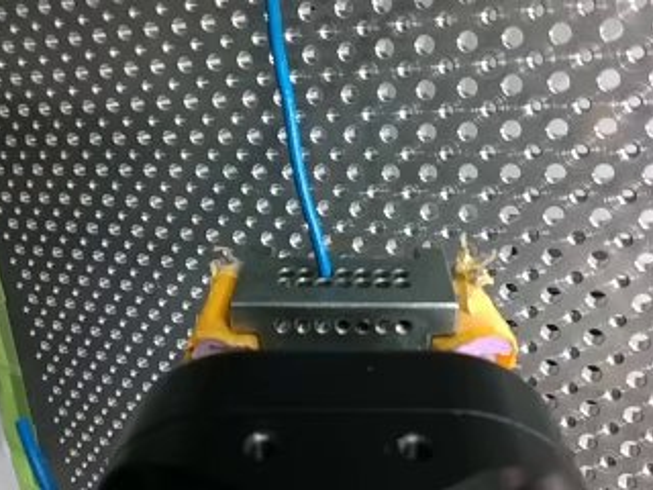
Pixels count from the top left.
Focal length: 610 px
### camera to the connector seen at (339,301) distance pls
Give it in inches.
4.6 in

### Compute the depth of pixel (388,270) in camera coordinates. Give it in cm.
12.5 cm

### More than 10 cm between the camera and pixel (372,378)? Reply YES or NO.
NO

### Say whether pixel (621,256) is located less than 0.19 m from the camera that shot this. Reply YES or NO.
NO

